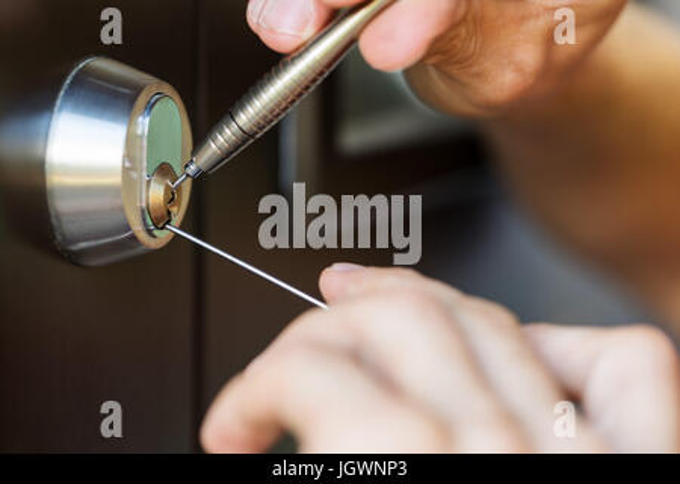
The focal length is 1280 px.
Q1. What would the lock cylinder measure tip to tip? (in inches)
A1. about 2.2 inches

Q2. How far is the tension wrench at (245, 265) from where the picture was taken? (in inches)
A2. about 15.6 inches

